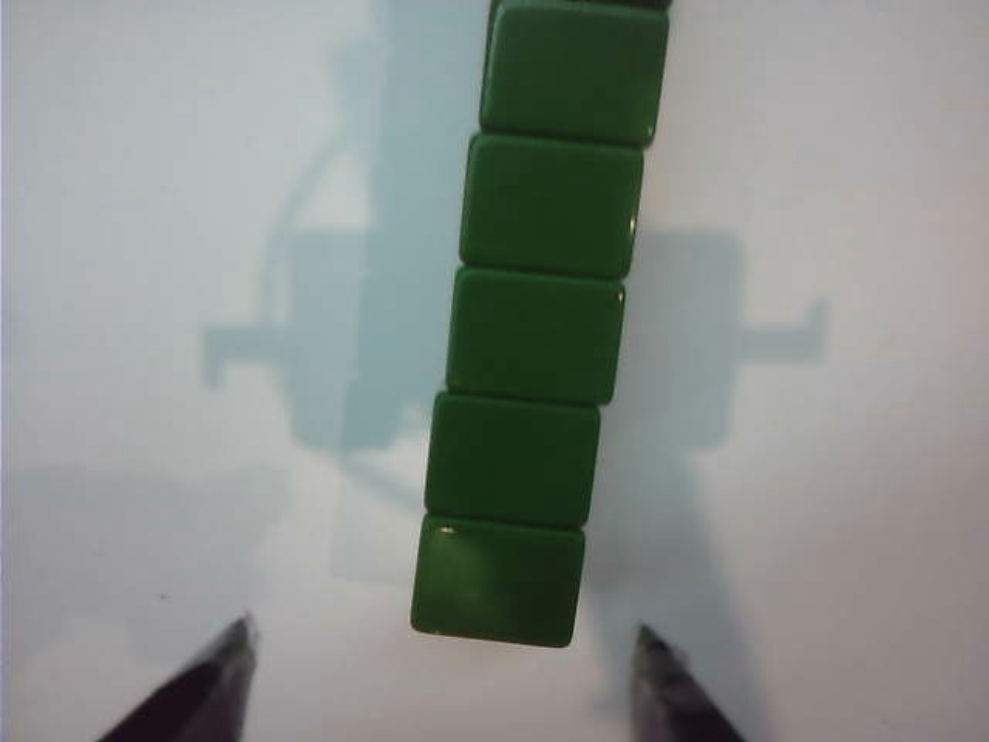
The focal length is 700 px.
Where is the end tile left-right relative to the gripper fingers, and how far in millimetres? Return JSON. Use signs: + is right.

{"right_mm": 6}

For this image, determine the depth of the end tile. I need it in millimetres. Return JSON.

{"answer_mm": 186}

